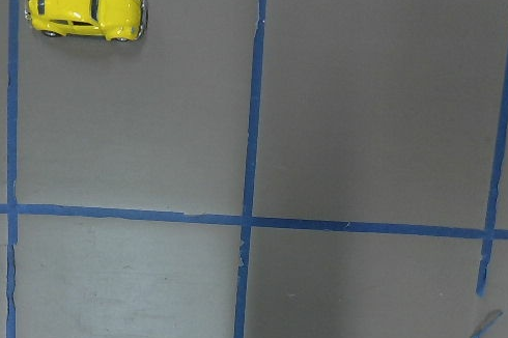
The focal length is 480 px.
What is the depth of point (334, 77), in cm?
46.5
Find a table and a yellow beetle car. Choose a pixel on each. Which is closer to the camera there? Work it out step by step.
Table: at (125, 320), depth ≈ 50.5 cm
Yellow beetle car: at (86, 12), depth ≈ 43.7 cm
Comparison: 43.7 < 50.5
Closer: yellow beetle car
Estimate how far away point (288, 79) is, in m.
0.47
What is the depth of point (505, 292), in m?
0.48
